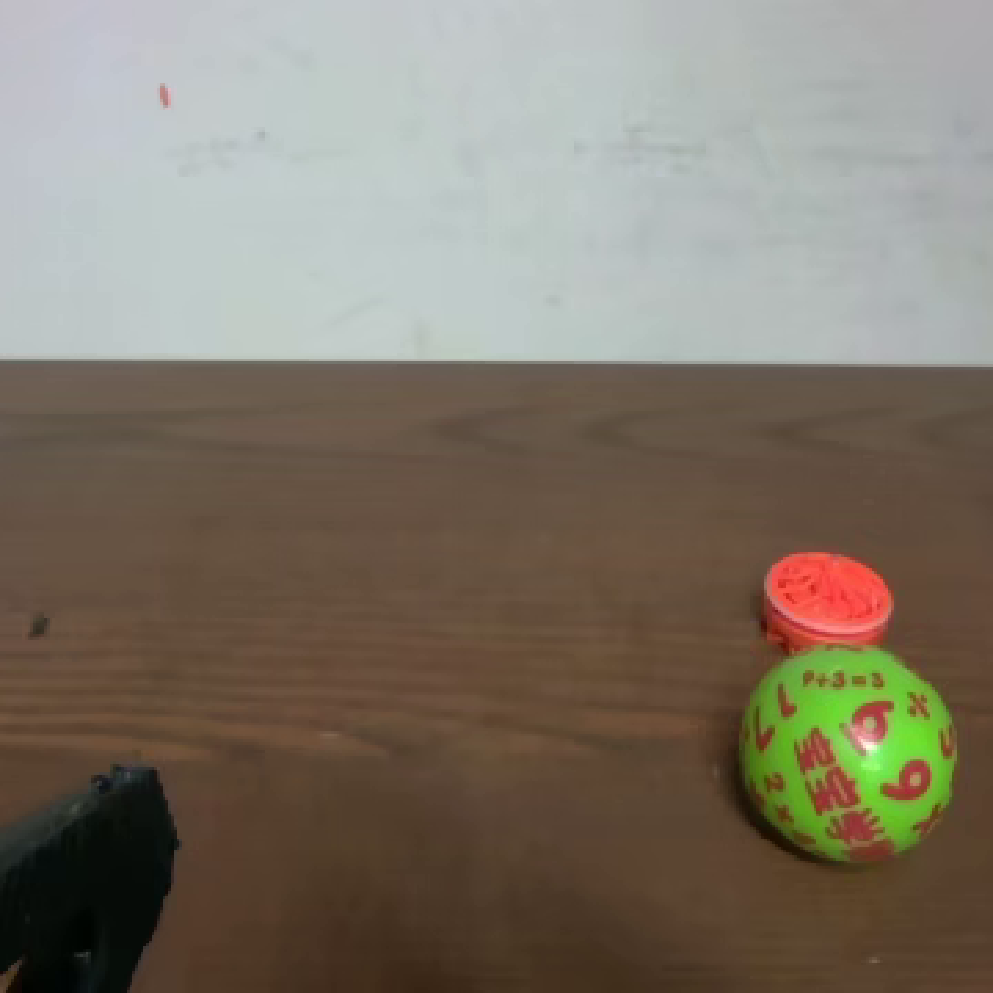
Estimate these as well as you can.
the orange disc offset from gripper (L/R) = right: 101 mm
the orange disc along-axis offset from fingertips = 240 mm
